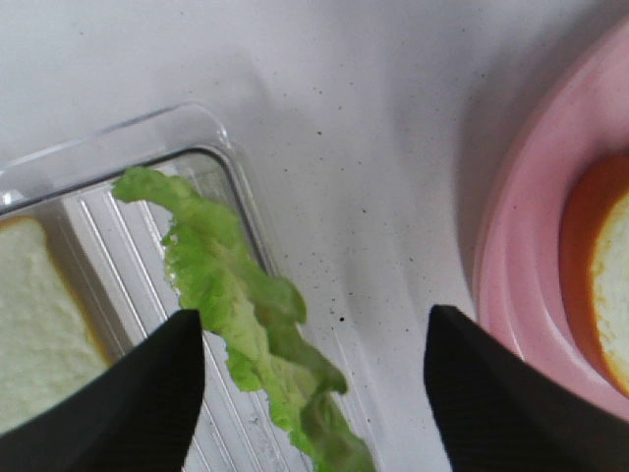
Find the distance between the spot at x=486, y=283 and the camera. about 17.4 centimeters
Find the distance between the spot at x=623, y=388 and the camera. about 16.9 centimeters
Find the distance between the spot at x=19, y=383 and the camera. about 15.8 centimeters
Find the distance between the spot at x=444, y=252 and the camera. about 18.4 centimeters
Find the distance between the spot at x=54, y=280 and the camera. about 16.9 centimeters
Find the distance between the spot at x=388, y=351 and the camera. about 19.7 centimeters
